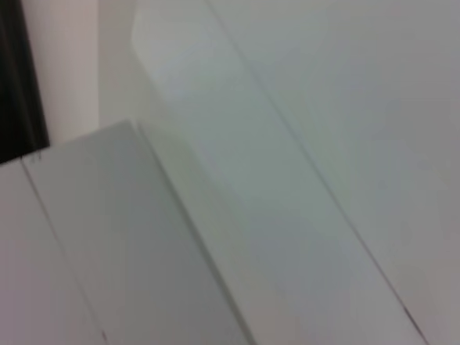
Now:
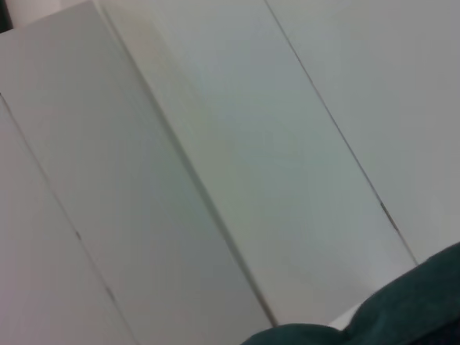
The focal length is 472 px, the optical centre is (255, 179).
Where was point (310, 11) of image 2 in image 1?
[329, 138]
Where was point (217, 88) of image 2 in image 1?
[245, 198]
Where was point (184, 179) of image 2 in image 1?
[208, 283]
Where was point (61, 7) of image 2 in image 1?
[99, 124]
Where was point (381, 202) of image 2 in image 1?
[403, 307]
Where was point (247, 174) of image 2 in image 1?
[272, 278]
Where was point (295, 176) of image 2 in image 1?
[319, 281]
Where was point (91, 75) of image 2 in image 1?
[126, 186]
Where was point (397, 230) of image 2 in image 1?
[421, 335]
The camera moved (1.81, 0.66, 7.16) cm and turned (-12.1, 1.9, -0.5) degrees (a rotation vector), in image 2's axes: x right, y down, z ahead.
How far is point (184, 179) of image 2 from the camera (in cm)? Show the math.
Same point in image 1: (208, 283)
Lens distortion: small
Corrected for the turn = (208, 283) rotated by (12.1, -1.9, 0.5) degrees = (193, 181)
Parallax in x = 193 - 184 = 9 px, too small to triangulate
Depth by eye ≈ 139.3 cm
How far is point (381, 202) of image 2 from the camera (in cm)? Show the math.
Same point in image 1: (403, 307)
Lens distortion: small
Corrected for the turn = (403, 307) rotated by (12.1, -1.9, 0.5) degrees = (381, 205)
Parallax in y = 205 - 202 = 3 px, too small to triangulate
Depth by eye ≈ 64.7 cm
